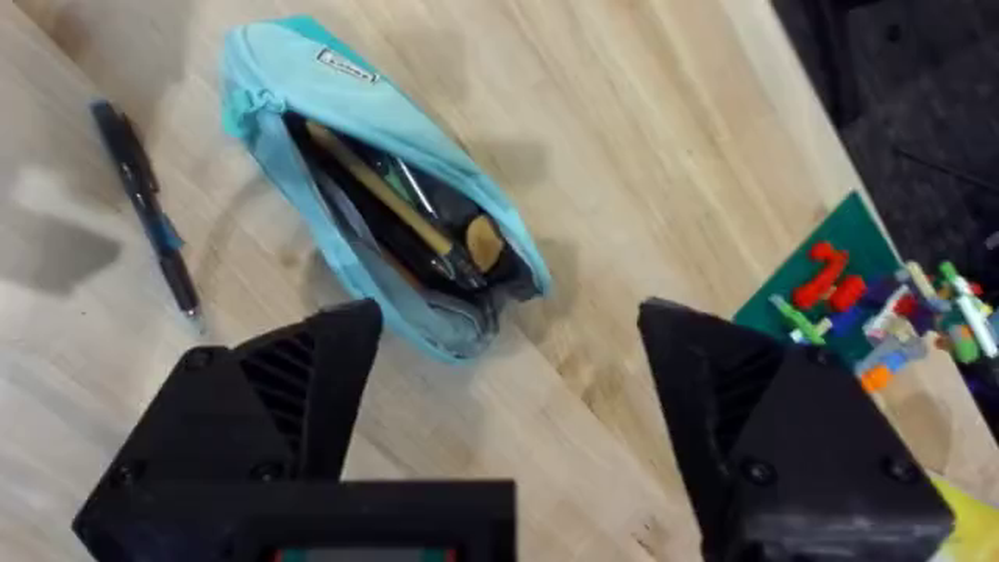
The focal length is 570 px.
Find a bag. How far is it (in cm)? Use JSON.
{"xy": [320, 116], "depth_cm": 27.2}
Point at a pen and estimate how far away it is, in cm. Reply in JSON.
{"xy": [122, 145], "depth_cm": 32.9}
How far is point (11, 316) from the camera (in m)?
0.336
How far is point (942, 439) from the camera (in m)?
0.589
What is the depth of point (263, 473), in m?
0.108
